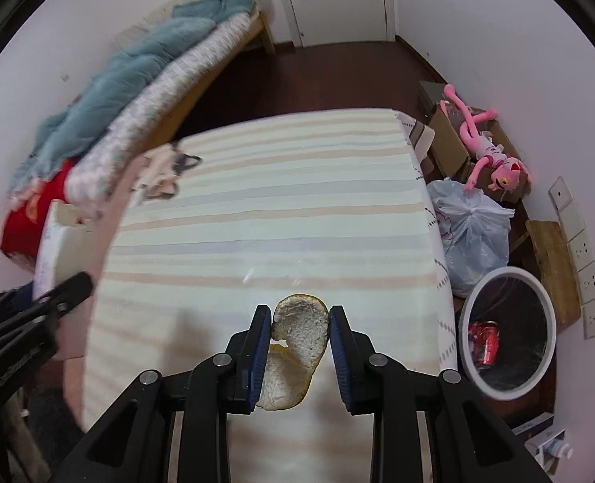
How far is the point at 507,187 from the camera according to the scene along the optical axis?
0.51 metres

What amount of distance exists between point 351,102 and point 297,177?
1.07m

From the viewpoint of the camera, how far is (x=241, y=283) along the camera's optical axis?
234mm

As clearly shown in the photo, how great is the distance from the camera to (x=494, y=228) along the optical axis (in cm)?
52.3

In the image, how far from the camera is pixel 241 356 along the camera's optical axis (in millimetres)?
75

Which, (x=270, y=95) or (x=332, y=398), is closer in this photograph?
(x=332, y=398)

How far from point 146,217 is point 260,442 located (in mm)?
324

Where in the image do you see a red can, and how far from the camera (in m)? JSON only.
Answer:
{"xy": [484, 342], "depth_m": 0.414}

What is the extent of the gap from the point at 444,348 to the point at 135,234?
15.55 inches

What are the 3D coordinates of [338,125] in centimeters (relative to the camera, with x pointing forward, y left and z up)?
(32.2, -5.9, 16.5)

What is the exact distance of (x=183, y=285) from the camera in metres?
0.25

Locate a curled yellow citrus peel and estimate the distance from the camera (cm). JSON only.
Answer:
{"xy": [297, 346], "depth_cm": 9.8}

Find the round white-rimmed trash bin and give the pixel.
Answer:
[544,298]

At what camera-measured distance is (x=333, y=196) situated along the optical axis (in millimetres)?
262

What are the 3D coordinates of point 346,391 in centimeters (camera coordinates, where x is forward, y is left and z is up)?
(6.8, -1.6, -4.8)

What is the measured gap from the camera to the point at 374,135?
300 millimetres

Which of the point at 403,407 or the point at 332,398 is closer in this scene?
the point at 403,407

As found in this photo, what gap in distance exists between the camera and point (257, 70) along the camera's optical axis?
61.74 inches

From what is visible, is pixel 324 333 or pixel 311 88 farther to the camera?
pixel 311 88

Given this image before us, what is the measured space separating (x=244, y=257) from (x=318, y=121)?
22.9cm
